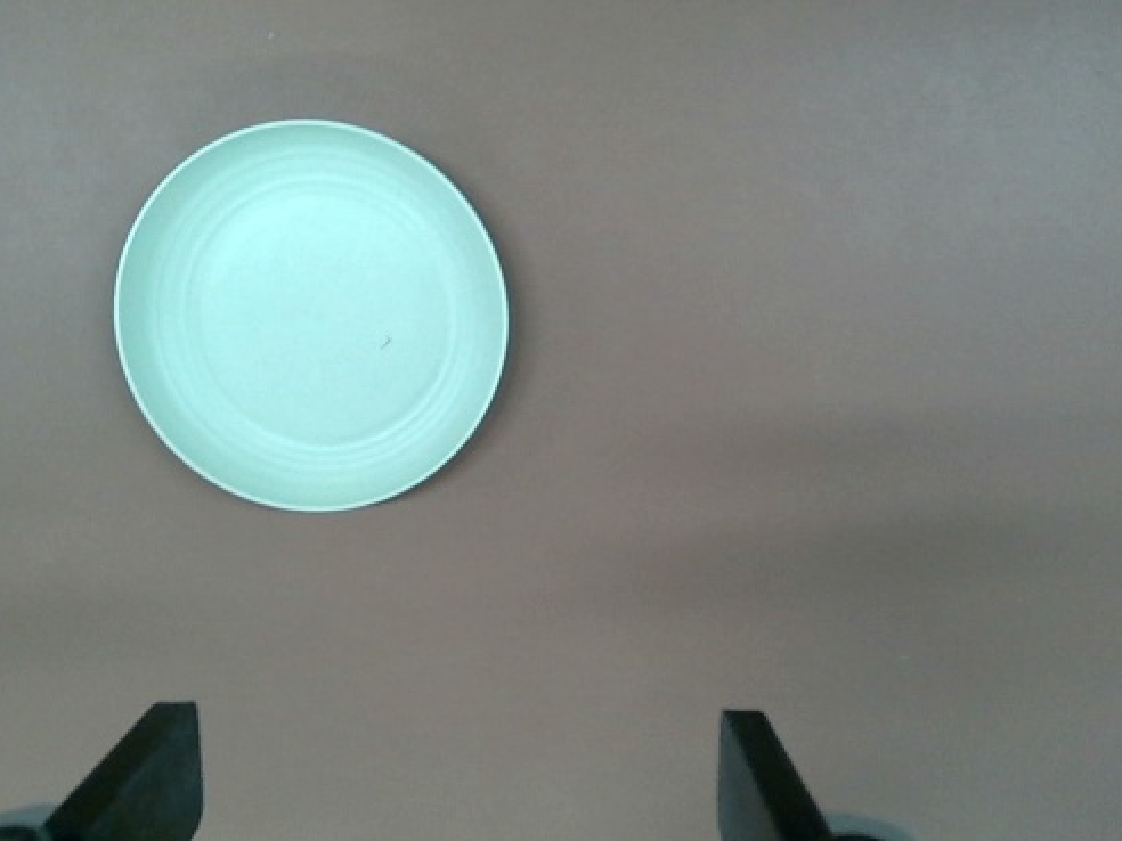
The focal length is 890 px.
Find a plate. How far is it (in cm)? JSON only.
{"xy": [315, 315], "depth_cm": 52.9}
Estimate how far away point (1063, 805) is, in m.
0.598
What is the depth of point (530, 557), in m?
0.563
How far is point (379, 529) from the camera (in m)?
0.558
